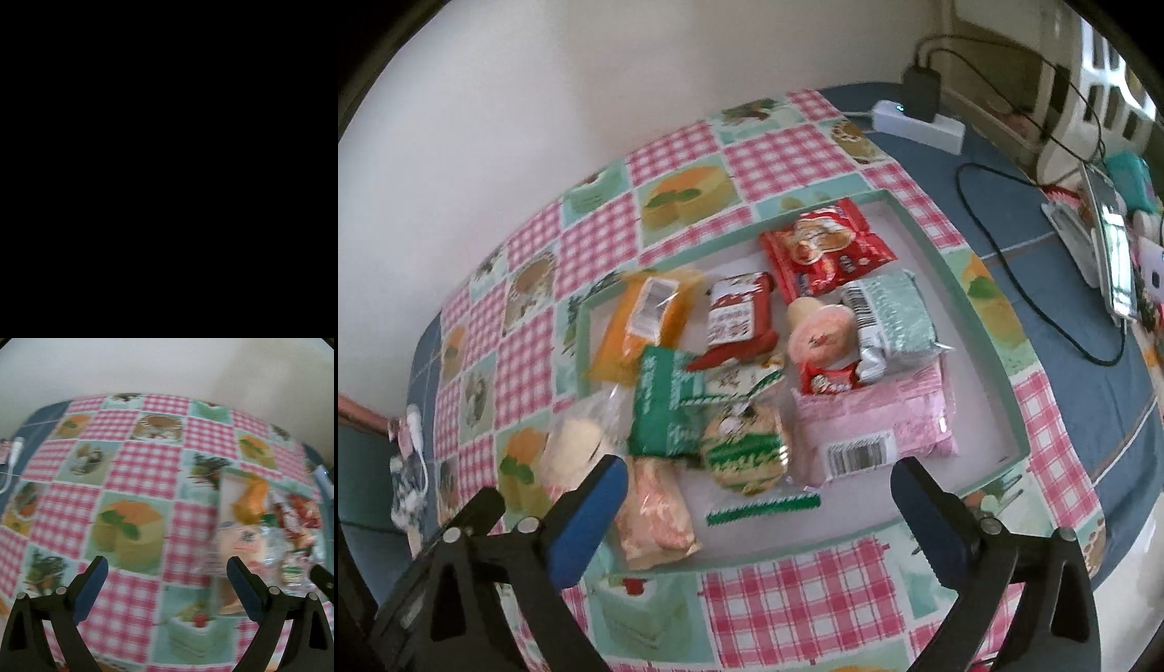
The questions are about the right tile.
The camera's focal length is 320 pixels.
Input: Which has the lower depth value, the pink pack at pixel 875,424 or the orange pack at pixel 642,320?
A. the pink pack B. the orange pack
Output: A. the pink pack
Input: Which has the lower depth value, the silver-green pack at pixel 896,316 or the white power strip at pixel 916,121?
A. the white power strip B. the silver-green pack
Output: B. the silver-green pack
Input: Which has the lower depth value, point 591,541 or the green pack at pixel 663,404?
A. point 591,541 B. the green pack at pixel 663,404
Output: A. point 591,541
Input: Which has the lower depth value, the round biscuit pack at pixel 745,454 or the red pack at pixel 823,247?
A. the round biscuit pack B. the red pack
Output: A. the round biscuit pack
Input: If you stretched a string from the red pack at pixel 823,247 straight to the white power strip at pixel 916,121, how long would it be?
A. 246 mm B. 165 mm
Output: A. 246 mm
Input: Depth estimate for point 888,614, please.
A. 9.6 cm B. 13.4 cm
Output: B. 13.4 cm
